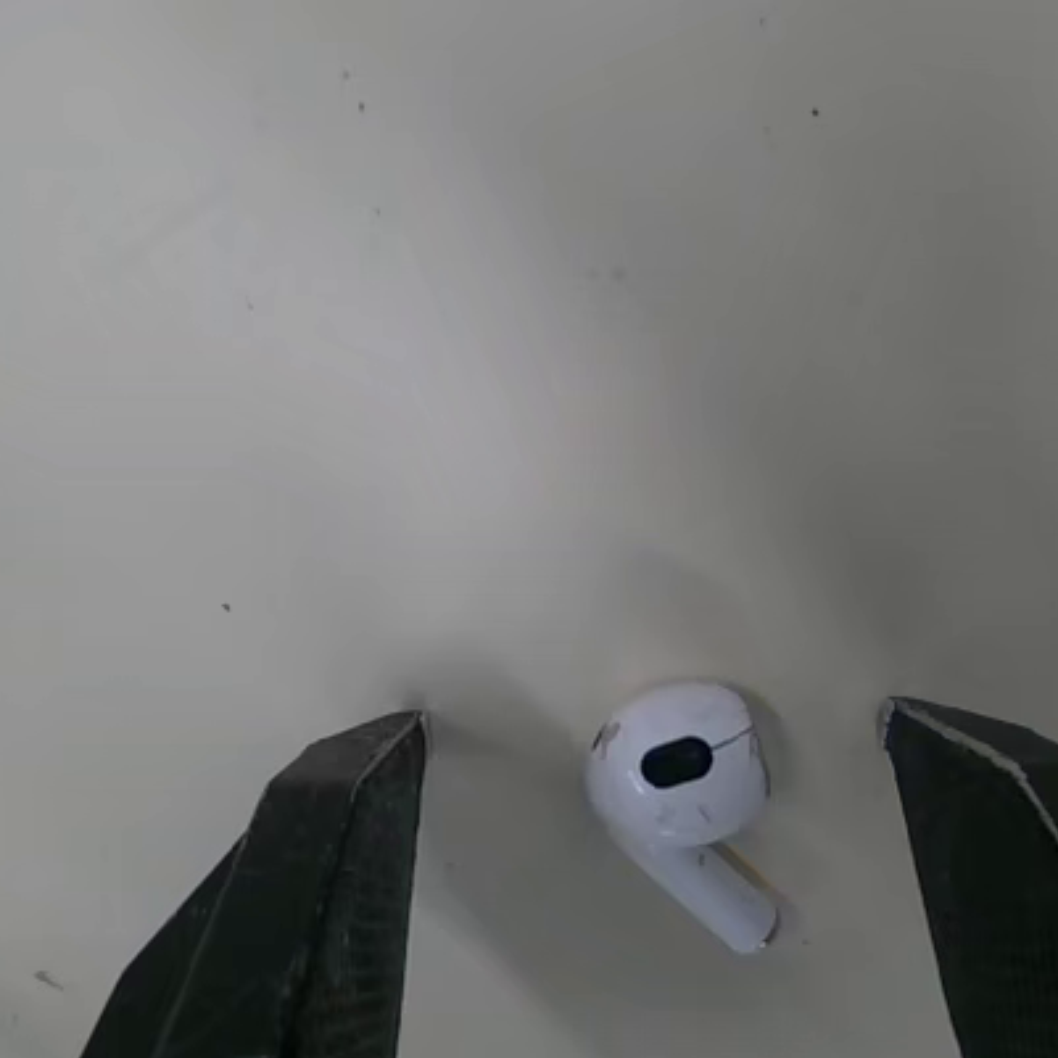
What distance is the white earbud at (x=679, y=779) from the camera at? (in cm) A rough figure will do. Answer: The camera is 10cm from the white earbud at (x=679, y=779).
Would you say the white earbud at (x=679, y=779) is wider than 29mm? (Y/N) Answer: N
